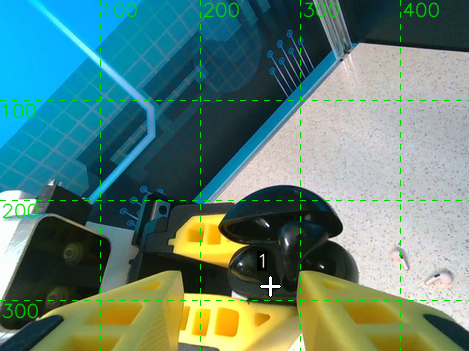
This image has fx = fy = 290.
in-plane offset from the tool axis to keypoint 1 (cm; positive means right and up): 1.2, -1.4
